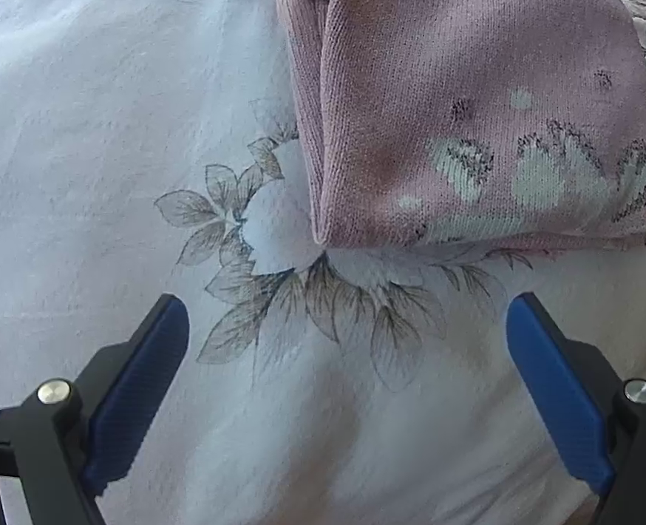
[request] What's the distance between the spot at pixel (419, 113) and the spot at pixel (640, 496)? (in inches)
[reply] 7.8 inches
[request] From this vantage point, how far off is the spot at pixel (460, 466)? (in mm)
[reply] 221 millimetres
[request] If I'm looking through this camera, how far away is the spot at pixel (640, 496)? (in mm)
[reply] 52 millimetres
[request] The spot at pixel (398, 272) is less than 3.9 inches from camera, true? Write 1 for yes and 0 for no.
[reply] 0
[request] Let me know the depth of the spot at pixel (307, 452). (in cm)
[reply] 20.8 centimetres
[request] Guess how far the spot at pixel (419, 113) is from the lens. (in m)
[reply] 0.213 metres
